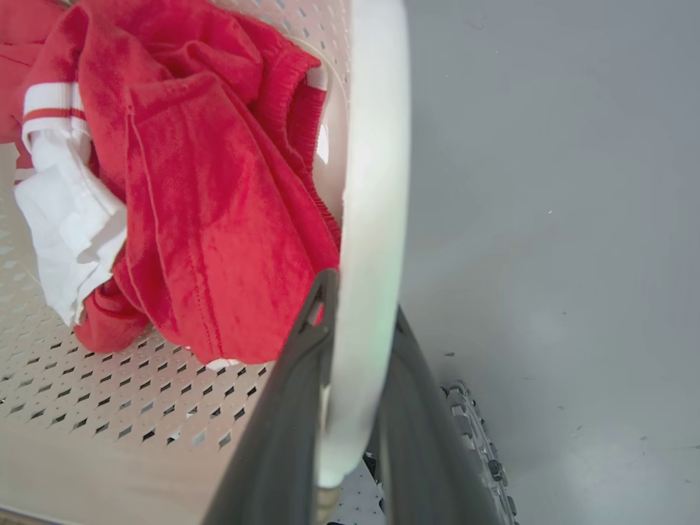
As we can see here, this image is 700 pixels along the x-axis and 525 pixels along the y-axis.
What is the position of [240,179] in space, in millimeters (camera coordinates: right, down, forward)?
(-55, -42, 181)

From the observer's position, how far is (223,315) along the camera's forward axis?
184mm

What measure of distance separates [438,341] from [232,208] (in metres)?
0.351

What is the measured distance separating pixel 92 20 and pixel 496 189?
1.234 ft

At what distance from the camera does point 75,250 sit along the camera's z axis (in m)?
0.178

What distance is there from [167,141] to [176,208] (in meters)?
0.031

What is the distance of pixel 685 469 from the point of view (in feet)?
1.405

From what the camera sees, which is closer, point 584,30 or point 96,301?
point 96,301

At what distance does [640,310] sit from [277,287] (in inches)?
16.74

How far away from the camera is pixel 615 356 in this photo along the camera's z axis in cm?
41.5

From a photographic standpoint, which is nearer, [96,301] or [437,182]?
[96,301]

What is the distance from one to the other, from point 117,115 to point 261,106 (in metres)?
0.081

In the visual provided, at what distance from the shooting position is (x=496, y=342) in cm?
44.1

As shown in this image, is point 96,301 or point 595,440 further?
point 595,440

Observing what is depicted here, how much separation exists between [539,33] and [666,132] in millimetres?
165

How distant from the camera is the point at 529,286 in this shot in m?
0.419

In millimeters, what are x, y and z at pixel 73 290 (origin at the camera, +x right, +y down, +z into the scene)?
(-154, 16, 194)

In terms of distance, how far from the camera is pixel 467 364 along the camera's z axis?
456 mm

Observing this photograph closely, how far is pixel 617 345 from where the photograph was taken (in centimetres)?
41.3

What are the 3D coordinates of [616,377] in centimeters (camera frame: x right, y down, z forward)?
(31.4, 13.6, 42.0)

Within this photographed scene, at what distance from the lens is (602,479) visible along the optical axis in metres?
0.452

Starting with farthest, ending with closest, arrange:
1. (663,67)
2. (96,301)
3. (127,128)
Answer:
(663,67), (96,301), (127,128)

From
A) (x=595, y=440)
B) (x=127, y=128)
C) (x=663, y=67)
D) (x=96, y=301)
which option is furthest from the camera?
(x=595, y=440)
